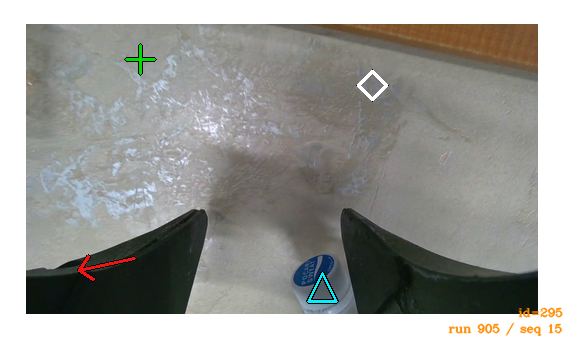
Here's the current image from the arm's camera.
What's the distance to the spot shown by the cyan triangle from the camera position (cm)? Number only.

13.8

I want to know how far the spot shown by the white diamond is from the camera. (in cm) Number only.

15.2

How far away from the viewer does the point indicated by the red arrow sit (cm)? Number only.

6.2

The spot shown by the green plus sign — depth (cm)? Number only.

14.6

